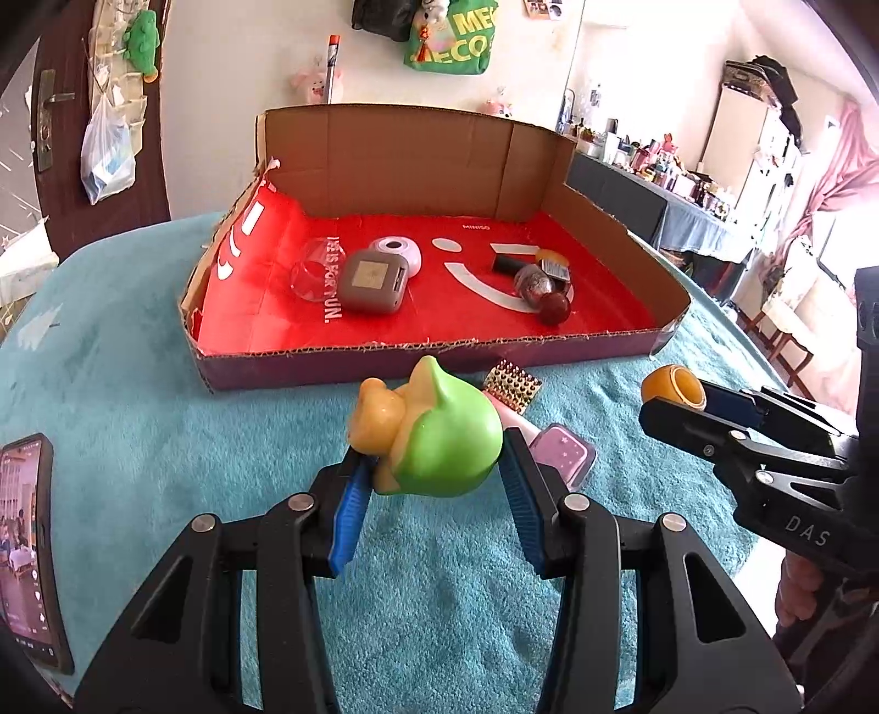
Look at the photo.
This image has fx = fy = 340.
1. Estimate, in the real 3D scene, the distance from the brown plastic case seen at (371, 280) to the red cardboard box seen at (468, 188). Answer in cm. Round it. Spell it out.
Twenty-three centimetres
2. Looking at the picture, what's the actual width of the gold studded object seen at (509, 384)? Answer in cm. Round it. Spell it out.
Three centimetres
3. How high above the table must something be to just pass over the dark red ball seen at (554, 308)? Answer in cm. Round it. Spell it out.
Two centimetres
